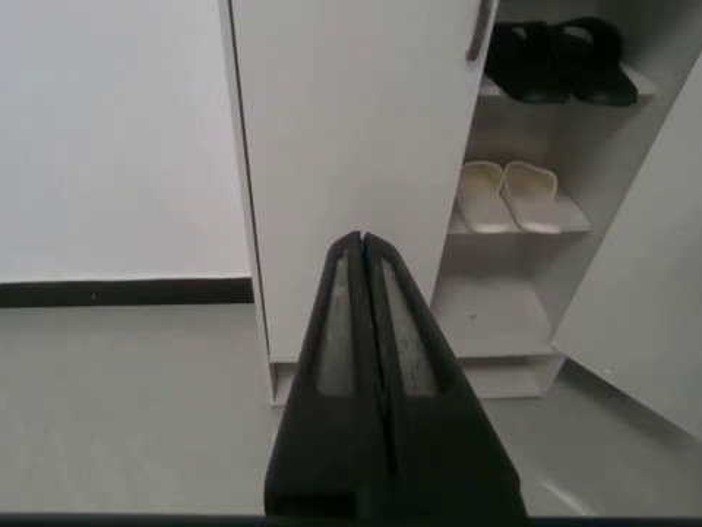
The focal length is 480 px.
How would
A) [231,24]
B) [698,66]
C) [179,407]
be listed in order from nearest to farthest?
[231,24], [698,66], [179,407]

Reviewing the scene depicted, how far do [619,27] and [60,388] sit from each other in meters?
0.98

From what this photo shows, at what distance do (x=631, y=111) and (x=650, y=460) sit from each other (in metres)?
0.54

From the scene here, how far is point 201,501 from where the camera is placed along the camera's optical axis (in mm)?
668

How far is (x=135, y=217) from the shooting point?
800 millimetres

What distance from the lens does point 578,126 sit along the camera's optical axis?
2.274 feet

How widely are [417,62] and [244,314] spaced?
2.083 feet

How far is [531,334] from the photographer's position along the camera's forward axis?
0.77 metres

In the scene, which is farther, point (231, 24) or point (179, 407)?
point (179, 407)

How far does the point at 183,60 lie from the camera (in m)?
0.64

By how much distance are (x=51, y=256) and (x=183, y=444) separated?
424 mm

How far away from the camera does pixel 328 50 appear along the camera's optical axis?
410 mm

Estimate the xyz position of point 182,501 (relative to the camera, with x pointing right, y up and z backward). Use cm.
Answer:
(-24.3, -34.2, -66.6)

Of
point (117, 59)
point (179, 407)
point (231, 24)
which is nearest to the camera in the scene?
point (231, 24)

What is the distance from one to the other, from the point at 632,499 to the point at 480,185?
1.683 feet

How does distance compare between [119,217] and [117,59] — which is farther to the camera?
[119,217]

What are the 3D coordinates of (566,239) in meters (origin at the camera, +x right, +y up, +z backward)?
(0.316, 0.035, -0.723)

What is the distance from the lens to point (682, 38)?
497 millimetres

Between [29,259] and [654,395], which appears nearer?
[654,395]

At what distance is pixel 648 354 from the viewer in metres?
0.64

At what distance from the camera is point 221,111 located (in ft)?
2.27

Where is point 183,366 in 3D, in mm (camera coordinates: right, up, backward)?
(-300, -184, -835)

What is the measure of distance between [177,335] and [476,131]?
63.7 centimetres
